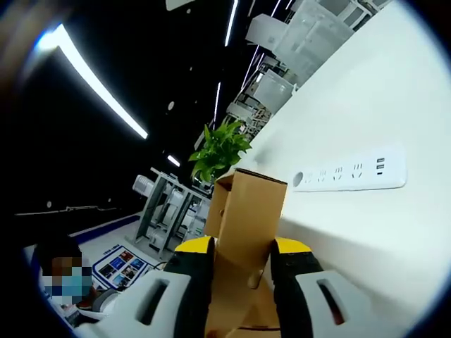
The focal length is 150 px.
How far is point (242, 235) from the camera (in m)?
0.094
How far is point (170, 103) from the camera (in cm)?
288.6
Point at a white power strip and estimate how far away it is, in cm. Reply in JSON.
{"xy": [352, 172], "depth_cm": 17.8}
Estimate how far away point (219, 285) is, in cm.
8.9
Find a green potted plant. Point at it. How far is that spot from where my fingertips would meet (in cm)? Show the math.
Where the fingertips would meet: pixel (249, 232), depth ≈ 12.8 cm
Green potted plant: pixel (222, 151), depth ≈ 67.1 cm
Ahead = object depth - fingertip depth = 67.1 - 12.8 = 54.3 cm
Right of the fingertips ≈ -7.7 cm
Down from the fingertips ≈ -14.6 cm
Total distance = √(ahead² + right² + down²) = √(54.3² + (-7.7)² + (-14.6)²) = 56.8 cm
